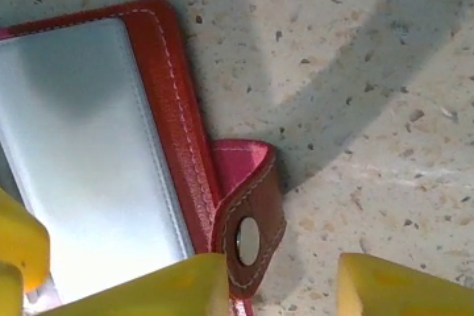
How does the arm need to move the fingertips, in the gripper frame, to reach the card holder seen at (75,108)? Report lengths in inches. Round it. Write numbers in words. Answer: Left: two inches / up: zero inches / forward: two inches.
